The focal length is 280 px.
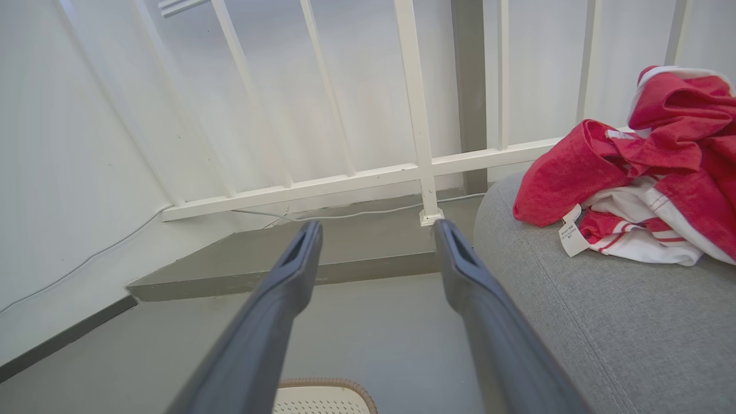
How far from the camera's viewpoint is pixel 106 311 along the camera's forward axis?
88.9 cm

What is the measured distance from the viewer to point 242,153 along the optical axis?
106.3 centimetres

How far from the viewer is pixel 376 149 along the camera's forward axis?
101.7 centimetres

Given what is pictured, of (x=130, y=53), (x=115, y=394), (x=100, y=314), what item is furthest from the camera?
(x=100, y=314)

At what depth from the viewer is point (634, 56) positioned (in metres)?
0.798

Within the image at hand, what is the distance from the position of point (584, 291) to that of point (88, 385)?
108.2 centimetres

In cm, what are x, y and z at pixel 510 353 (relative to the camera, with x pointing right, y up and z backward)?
(3.1, -3.2, -6.0)

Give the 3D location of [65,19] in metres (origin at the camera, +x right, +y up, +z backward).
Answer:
(-0.753, 0.464, -0.647)

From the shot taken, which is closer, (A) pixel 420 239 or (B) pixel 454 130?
(A) pixel 420 239

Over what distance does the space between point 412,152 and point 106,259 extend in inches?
41.63

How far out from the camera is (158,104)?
833 millimetres

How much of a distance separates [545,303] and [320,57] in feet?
2.145

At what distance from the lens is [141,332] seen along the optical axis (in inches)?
32.08

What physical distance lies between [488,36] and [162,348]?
124.3 cm

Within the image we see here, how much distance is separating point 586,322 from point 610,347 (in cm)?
2.6

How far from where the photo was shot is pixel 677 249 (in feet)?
0.770

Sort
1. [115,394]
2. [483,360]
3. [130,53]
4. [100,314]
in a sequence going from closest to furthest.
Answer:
1. [483,360]
2. [115,394]
3. [130,53]
4. [100,314]

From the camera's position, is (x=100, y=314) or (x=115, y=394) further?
(x=100, y=314)

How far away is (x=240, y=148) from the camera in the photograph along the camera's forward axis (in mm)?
1054

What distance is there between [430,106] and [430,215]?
14.84 inches

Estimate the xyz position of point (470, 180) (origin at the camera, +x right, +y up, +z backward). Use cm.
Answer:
(35.3, 8.4, -95.9)

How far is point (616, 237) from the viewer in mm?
274

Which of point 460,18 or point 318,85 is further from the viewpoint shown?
point 318,85
